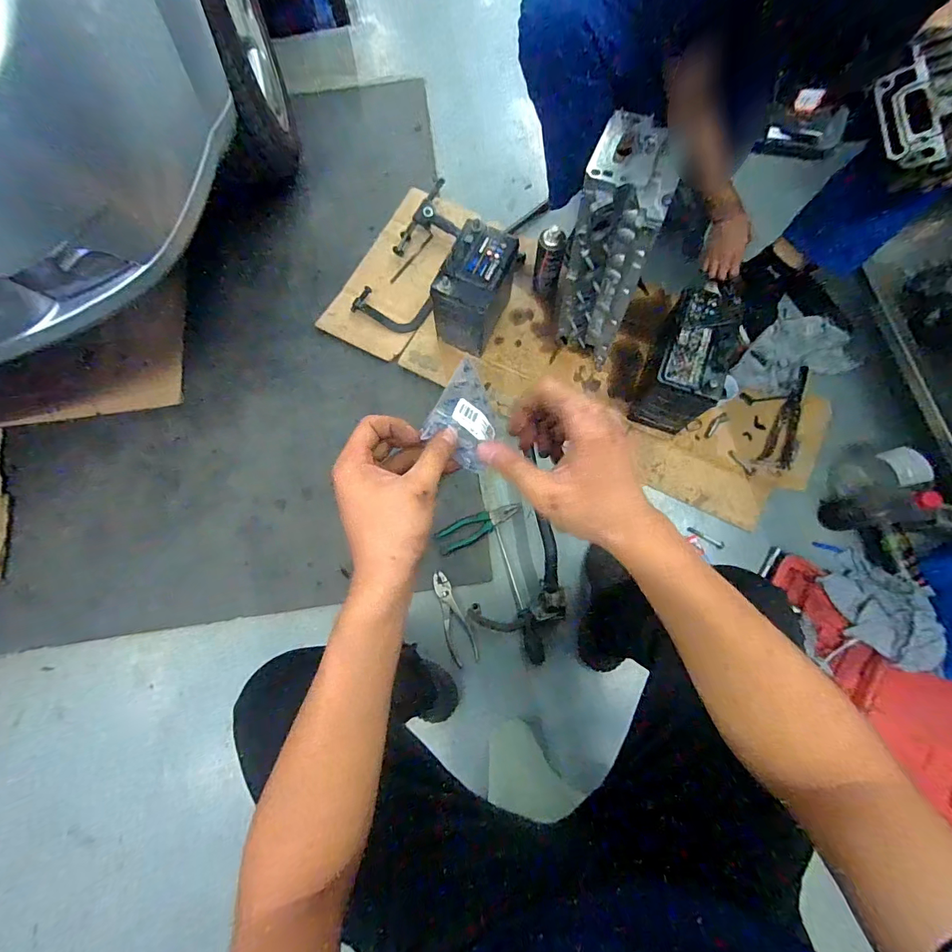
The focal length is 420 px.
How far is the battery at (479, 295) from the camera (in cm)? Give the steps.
Opposite edges: (502, 230), (445, 343)
Physical size parallel to the image plane ≈ 29.2 cm
Size in the image = √((502 - 445)² + (343 - 230)²) = 127 px
Distance from the camera = focal length · physical size / size in the image = 420 · 29.2 / 127 = 96.6 cm
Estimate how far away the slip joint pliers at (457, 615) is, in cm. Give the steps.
Opposite edges: (439, 570), (474, 660)
Physical size parallel to the image plane ≈ 20.6 cm
Size in the image = √((474 - 439)² + (660 - 570)²) = 97 px
Distance from the camera = focal length · physical size / size in the image = 420 · 20.6 / 97 = 89.2 cm
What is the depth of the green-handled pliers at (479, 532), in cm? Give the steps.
Opposite edges: (436, 544), (520, 508)
Physical size parallel to the image plane ≈ 20.0 cm
Size in the image = √((520 - 436)² + (544 - 508)²) = 91 px
Distance from the camera = focal length · physical size / size in the image = 420 · 20.0 / 91 = 92.3 cm
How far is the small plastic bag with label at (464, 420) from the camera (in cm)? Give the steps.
Opposite edges: (470, 361), (422, 441)
Physical size parallel to the image plane ≈ 8.0 cm
Size in the image = √((470 - 422)² + (441 - 361)²) = 93 px
Distance from the camera = focal length · physical size / size in the image = 420 · 8.0 / 93 = 36.1 cm
